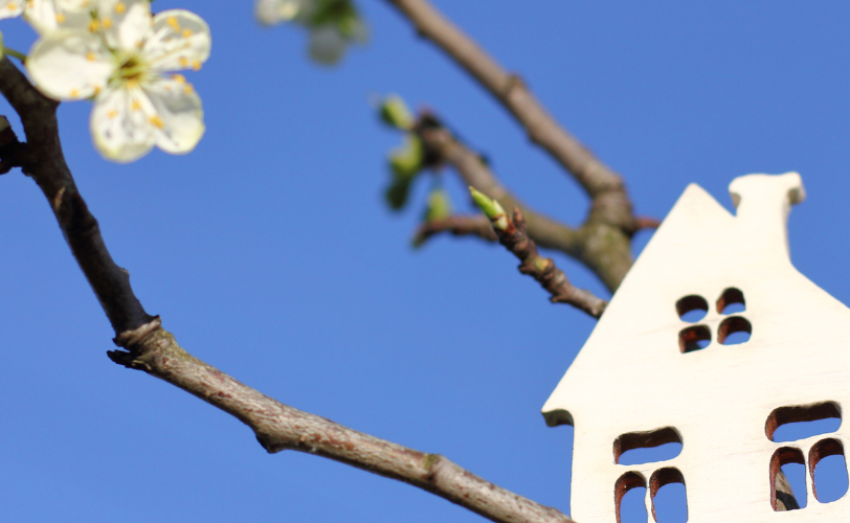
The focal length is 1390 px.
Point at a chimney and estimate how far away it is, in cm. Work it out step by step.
Pixel: (766, 208)
Edge pixels: (765, 250), (766, 175)
Apparent span = sqrt((766 - 765)^2 + (250 - 175)^2) = 75 px
Actual span ≈ 1.2 cm
Distance = focal length * actual span / apparent span = 1390 * 1.2 / 75 = 22.2 cm
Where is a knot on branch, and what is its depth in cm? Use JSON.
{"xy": [134, 345], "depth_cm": 16.9}
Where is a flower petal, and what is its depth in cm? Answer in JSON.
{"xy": [69, 64], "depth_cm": 15.5}
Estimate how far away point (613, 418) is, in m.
0.20
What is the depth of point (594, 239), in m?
0.27
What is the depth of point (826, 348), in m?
0.20
